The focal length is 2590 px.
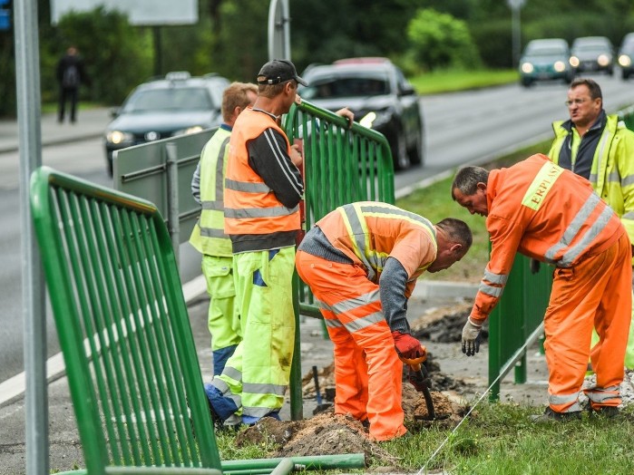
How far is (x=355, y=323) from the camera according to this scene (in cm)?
1222

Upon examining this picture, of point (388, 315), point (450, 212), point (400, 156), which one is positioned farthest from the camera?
point (400, 156)

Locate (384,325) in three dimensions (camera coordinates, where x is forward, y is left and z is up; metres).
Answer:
(12.18, -0.32, -0.42)

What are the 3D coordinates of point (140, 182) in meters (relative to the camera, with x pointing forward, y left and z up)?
(13.87, 0.95, 0.29)

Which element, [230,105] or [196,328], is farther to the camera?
[196,328]

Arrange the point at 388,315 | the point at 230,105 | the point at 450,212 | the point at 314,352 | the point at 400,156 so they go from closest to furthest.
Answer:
the point at 388,315
the point at 230,105
the point at 314,352
the point at 450,212
the point at 400,156

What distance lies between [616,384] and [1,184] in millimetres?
30140

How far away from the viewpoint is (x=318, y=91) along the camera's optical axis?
4244cm

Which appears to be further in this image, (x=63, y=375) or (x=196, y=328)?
(x=196, y=328)

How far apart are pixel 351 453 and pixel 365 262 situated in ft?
5.12

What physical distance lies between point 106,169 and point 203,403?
1414 inches

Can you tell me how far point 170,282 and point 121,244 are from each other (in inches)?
34.6

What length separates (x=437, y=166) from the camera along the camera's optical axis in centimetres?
4386

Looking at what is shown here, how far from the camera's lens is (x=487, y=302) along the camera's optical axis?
12.4 m

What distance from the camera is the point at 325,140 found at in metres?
14.6

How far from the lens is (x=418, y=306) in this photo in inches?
830

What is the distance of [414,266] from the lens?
1172 cm

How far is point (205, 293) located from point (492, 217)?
412 inches

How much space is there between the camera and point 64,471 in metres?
11.4

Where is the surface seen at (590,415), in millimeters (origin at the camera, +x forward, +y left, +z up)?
(12761, -1348, -880)

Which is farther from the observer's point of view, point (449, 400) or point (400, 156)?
point (400, 156)

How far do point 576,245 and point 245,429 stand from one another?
1.83 m

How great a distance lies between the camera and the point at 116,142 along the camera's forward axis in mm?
41219
